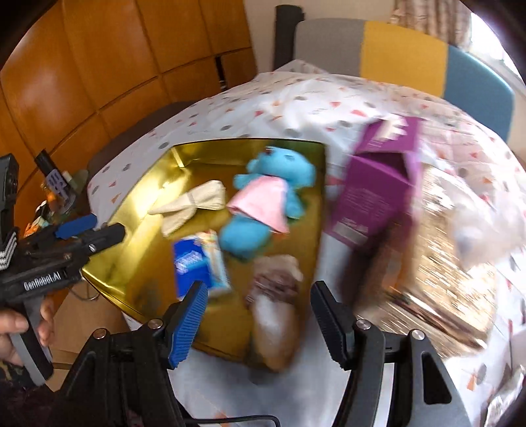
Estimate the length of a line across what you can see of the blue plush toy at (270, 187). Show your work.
Real size ≈ 13.6 cm
Opposite edges: (247, 259), (284, 148)
Size in the image = sqrt((284 - 247)^2 + (259 - 148)^2) = 117 px
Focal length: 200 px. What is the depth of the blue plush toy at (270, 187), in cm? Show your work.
Distance = focal length * real size / size in the image = 200 * 13.6 / 117 = 23.2 cm
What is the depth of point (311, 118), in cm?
38.6
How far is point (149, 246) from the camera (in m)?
0.260
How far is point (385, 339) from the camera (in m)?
0.065
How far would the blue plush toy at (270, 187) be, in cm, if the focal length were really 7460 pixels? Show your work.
Distance = focal length * real size / size in the image = 7460 * 13.6 / 117 = 867.1 cm
